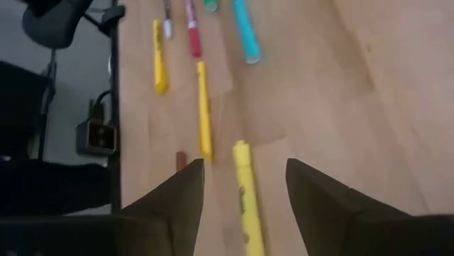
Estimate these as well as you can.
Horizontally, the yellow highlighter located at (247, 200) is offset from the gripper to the right.
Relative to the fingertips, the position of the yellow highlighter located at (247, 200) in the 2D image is lower.
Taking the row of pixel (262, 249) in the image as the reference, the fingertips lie above it.
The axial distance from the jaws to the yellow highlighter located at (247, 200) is 9.3 cm.
